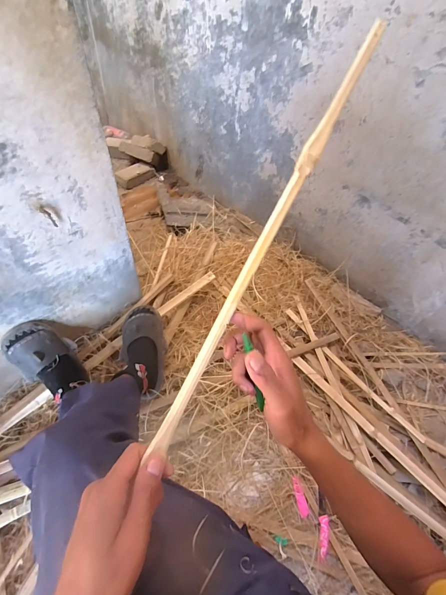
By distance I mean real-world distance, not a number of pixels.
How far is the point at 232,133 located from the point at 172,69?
1.351ft

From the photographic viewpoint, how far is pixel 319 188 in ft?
3.57

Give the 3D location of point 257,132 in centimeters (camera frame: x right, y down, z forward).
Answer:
(13.9, -65.7, 120.3)

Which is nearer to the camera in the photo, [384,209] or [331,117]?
[331,117]

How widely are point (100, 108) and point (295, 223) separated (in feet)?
4.97

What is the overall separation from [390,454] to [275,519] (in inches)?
14.54

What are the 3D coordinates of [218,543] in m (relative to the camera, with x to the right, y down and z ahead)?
(-0.007, 0.377, 0.462)

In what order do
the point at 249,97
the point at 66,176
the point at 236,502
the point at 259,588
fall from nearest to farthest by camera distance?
the point at 259,588 → the point at 66,176 → the point at 236,502 → the point at 249,97

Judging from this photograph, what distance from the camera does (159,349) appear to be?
3.110ft

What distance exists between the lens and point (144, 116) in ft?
5.43

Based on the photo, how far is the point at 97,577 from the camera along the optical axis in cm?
24.0

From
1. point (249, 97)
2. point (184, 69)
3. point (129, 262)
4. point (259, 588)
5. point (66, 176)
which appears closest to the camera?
point (259, 588)

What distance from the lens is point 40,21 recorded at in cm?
48.4

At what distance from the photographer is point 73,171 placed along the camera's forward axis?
0.68m

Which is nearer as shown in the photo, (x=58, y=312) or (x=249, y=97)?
(x=58, y=312)

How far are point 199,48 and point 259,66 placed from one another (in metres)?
0.30

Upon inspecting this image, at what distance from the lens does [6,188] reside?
604 mm

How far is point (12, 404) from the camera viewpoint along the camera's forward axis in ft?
3.02

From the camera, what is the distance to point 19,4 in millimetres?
455

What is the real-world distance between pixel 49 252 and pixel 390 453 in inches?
42.16

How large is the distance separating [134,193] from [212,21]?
0.75 meters

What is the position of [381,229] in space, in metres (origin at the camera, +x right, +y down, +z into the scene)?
(0.546, -0.233, 1.038)
